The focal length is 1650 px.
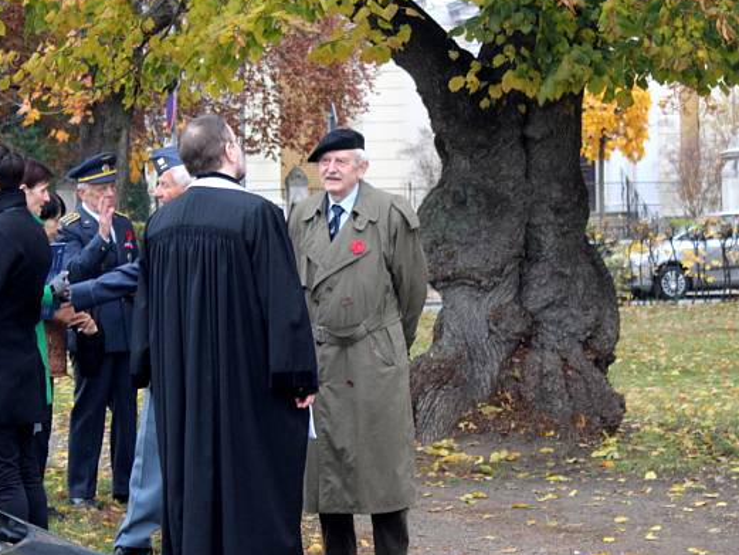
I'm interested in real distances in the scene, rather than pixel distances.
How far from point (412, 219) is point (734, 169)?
101 ft

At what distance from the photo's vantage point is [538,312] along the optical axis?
11434 mm

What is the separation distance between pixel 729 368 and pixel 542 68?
8.18 m

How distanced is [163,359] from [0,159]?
1469 millimetres

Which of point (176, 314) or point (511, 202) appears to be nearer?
point (176, 314)

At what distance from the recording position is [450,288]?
37.8 feet

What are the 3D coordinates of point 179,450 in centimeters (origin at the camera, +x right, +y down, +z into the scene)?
(-70, 64, 612)

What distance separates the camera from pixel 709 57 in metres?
9.82

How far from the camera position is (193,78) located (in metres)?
10.5

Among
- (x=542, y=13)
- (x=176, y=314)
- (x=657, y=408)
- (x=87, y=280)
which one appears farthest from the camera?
(x=657, y=408)

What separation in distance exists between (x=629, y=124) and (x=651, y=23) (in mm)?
28327

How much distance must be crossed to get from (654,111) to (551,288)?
3969 centimetres

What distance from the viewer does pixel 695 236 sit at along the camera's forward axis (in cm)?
3005

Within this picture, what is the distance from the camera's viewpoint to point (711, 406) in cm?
1438

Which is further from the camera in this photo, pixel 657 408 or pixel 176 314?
pixel 657 408

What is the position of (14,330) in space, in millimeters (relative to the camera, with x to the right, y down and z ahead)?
(-1495, 222, 7042)

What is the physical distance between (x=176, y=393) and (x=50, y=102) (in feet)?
26.0

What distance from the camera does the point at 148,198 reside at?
4307cm

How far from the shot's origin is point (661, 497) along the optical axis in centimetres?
985

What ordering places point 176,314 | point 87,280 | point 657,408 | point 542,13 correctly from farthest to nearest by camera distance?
point 657,408 > point 542,13 > point 87,280 > point 176,314

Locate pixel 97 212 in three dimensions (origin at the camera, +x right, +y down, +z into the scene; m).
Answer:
(-1.45, -0.35, 8.87)

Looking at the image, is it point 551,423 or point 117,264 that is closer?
point 117,264

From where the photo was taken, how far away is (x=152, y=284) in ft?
20.7
